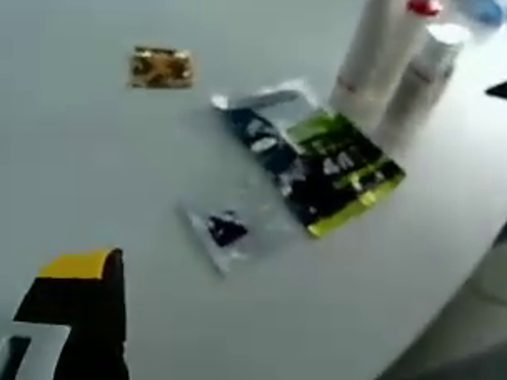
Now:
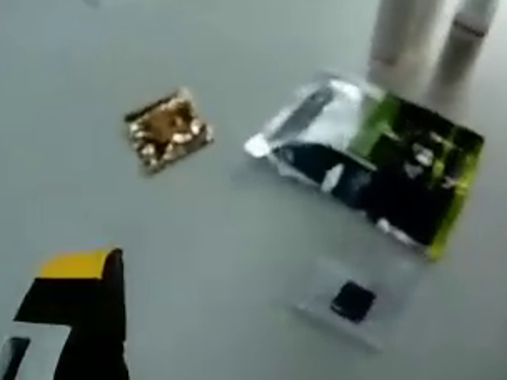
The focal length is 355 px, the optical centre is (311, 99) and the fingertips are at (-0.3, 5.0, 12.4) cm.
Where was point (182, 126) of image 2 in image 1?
[174, 70]
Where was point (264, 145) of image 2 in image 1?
[225, 103]
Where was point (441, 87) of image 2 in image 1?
[388, 126]
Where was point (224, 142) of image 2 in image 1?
[199, 90]
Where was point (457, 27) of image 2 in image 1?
[409, 70]
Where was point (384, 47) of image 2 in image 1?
[348, 75]
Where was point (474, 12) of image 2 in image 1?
[424, 58]
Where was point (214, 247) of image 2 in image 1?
[150, 146]
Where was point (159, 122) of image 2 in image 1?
[158, 62]
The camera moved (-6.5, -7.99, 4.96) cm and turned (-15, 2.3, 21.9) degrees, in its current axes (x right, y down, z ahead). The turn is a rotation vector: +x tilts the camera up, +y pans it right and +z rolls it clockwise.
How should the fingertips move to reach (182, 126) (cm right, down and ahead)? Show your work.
In image 1: (174, 70)
Lens distortion: small
With the camera's turn undone = (174, 70) rotated by (15, -2.3, -21.9) degrees = (133, 34)
Disparity in y = 34 - 126 = -92 px
Pixels from centre = 34 - 99 = -65 px
Depth = (focal length · move down - pixels from centre · move ahead) / disparity = (355 · (-7.99) - (-65) · 4.96) / (-92) = (-2836.45 - (-322.4)) / (-92) = -2514.05 / (-92) = 27.3 cm
Right of the camera ≈ -10.5 cm
Down from the camera ≈ 2.2 cm
From the fingertips = (right, down, depth) - fingertips = (-10.5, 2.2, 27.3) - (-0.3, 5.0, 12.4) = (-10.2, -2.8, 14.9) cm
Between the fingers? no
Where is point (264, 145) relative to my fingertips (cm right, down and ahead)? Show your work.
In image 1: (225, 103)
Lens distortion: small
With the camera's turn undone = (225, 103) rotated by (15, -2.3, -21.9) degrees = (198, 46)
Disparity in y = 46 - 145 = -99 px
Pixels from centre = 46 - 99 = -53 px
Depth = (focal length · move down - pixels from centre · move ahead) / disparity = (355 · (-7.99) - (-53) · 4.96) / (-99) = (-2836.45 - (-262.88)) / (-99) = -2573.57 / (-99) = 26.0 cm
Right of the camera = (x - centre x) · depth / focal length = (264 - 311) · 26.0 / 355 = -3.4 cm
Down from the camera = (y - centre y) · depth / focal length = (145 - 99) · 26.0 / 355 = 3.4 cm
From the fingertips = (right, down, depth) - fingertips = (-3.4, 3.4, 26.0) - (-0.3, 5.0, 12.4) = (-3.1, -1.6, 13.6) cm
Between the fingers? no
